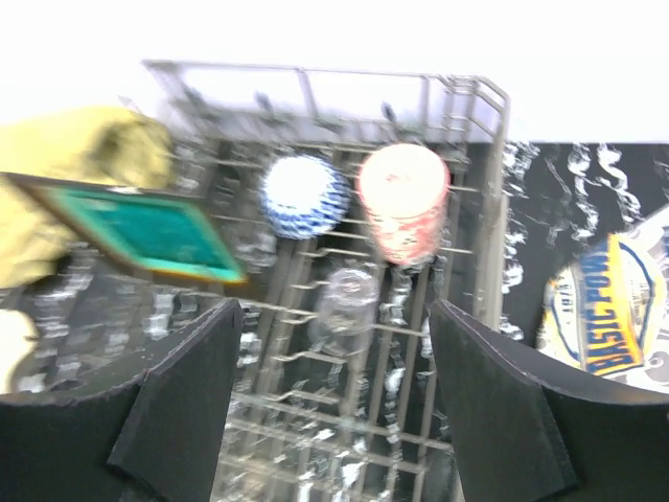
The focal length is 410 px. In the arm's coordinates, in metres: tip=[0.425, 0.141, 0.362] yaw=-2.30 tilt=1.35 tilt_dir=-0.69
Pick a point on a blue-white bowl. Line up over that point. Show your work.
Blue-white bowl: at (305, 194)
Spot straight below the gripper: (389, 414)
Offset right in the image ≈ -0.079 m
Offset up in the image ≈ 0.239 m
Image right, in the arm's axes = (cos(yaw), sin(yaw)) = (cos(-2.30), sin(-2.30)) = (-0.666, -0.746)
Image up, in the arm's axes = (-sin(yaw), cos(yaw)) = (0.746, -0.666)
Move = offset right · image right + offset up · image up = -0.079 · (-0.666, -0.746) + 0.239 · (0.746, -0.666) = (0.231, -0.100) m
Goal = tip + move = (0.425, 0.141) + (0.231, -0.100) = (0.656, 0.041) m
Distance to move = √(0.231² + (-0.100)²) = 0.252 m
Lined up to begin with (within 0.02 m)? 0.252 ≥ 0.02, so no
